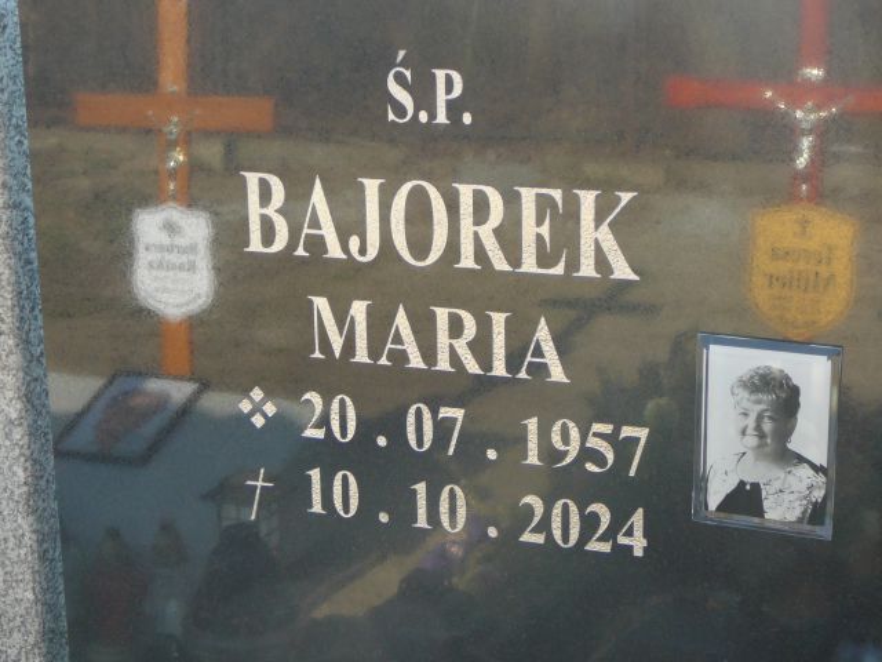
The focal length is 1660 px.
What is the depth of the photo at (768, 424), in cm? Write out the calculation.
Endpoints: (766, 339), (766, 529)
True size: about 16.7 cm
Size in the image = 529 - 339 = 190 px
Depth = focal length * true size / size in the image = 1660 * 16.7 / 190 = 145.9 cm
